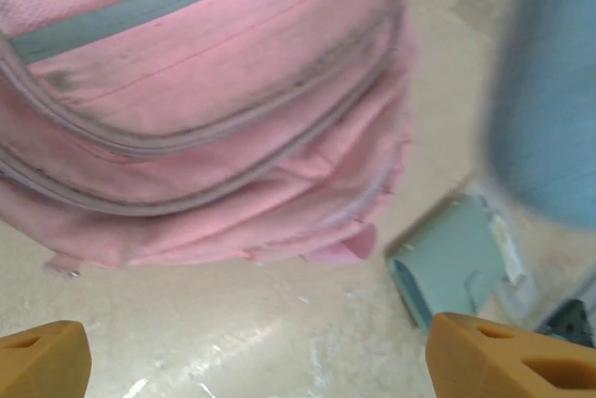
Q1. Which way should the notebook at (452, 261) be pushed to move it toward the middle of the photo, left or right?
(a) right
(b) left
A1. (b) left

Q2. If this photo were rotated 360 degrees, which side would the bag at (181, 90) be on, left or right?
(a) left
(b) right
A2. (a) left

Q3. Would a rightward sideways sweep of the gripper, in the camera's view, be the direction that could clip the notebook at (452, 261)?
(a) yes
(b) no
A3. (a) yes

